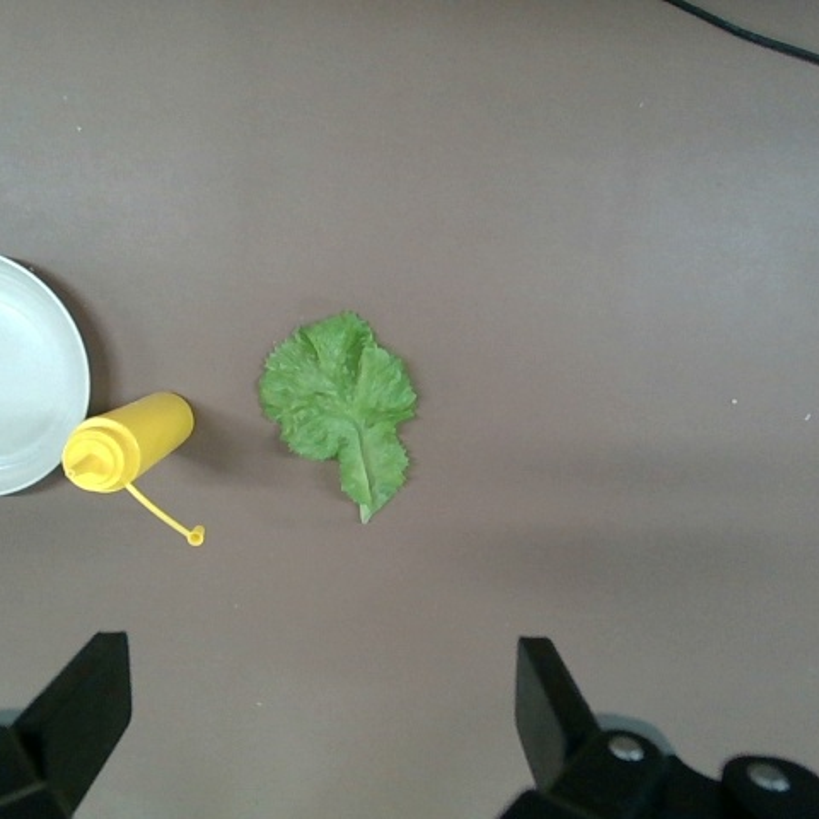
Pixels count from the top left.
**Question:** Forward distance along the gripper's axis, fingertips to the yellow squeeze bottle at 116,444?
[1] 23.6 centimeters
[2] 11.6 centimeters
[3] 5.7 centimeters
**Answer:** 1

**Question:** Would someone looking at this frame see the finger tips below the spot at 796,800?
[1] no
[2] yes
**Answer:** 1

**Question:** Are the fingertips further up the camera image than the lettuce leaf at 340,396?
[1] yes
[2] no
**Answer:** 2

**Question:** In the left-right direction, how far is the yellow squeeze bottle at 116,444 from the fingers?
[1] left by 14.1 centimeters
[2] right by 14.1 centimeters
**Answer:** 1

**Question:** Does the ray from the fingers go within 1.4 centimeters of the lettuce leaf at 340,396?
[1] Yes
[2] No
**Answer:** 2

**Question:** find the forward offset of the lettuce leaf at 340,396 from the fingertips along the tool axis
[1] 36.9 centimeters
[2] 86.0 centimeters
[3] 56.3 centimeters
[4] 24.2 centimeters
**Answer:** 1

